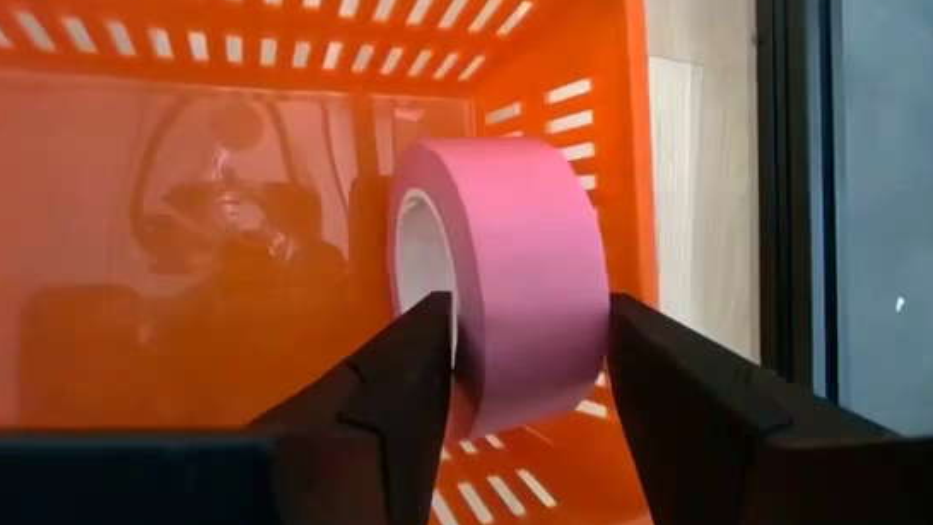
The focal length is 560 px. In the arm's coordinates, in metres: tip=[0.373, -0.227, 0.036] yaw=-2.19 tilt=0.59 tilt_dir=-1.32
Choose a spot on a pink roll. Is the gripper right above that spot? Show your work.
Pink roll: pixel (494, 240)
Where the gripper would land: (537, 319)
Error right in the picture ≈ -0.016 m
Error up in the picture ≈ 0.014 m
Picture right, in the arm's axes = (cos(yaw), sin(yaw)) = (cos(-2.19), sin(-2.19)) = (-0.580, -0.814)
Picture up, in the arm's axes = (-sin(yaw), cos(yaw)) = (0.814, -0.580)
Move = error right × picture right + error up × picture up = -0.016 × (-0.580, -0.814) + 0.014 × (0.814, -0.580) = (0.021, 0.005) m
Goal = tip + move = (0.373, -0.227) + (0.021, 0.005) = (0.394, -0.222) m
Distance to move = √(0.021² + 0.005²) = 0.022 m
Lined up (within 0.02 m)? 0.022 ≥ 0.02, so no
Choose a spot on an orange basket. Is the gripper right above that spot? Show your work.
Orange basket: pixel (202, 64)
Where the gripper would land: (537, 319)
Error right in the picture ≈ -0.063 m
Error up in the picture ≈ 0.054 m
Picture right, in the arm's axes = (cos(yaw), sin(yaw)) = (cos(-2.19), sin(-2.19)) = (-0.580, -0.814)
Picture up, in the arm's axes = (-sin(yaw), cos(yaw)) = (0.814, -0.580)
Move = error right × picture right + error up × picture up = -0.063 × (-0.580, -0.814) + 0.054 × (0.814, -0.580) = (0.080, 0.020) m
Goal = tip + move = (0.373, -0.227) + (0.080, 0.020) = (0.453, -0.207) m
Distance to move = √(0.080² + 0.020²) = 0.082 m
Lined up (within 0.02 m)? 0.082 ≥ 0.02, so no
